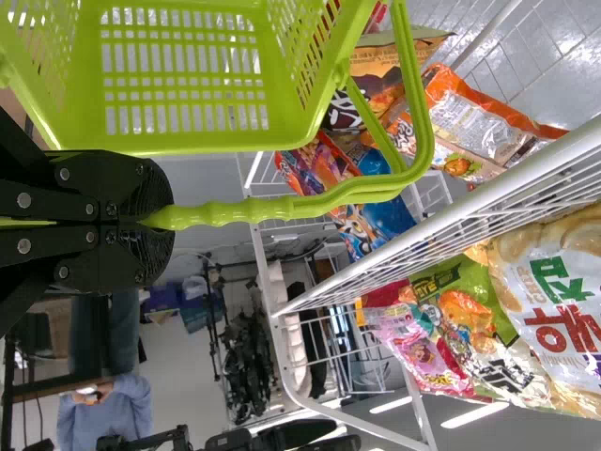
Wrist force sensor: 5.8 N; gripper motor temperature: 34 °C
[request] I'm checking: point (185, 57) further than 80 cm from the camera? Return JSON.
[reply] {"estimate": false}
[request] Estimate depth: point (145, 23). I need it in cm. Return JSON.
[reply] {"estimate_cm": 33.2}
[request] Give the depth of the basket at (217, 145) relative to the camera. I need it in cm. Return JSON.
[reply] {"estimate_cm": 31.4}
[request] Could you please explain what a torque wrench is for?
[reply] A torque wrench is used to tighten fasteners to a specific torque.
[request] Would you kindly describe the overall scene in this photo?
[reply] A black gripper holds a plastic basket by its handle near a white wire rack stocked with colorful snack bags. The view appears to be turned sideways, with a tiled surface at the upper right. A person in a blue top and assorted equipment can be seen in the background.
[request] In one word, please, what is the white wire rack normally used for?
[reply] Storage
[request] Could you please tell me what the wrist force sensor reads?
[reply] 5.8 N
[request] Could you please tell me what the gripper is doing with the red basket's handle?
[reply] The basket is actually lime green, and the gripper is holding it by its handle.
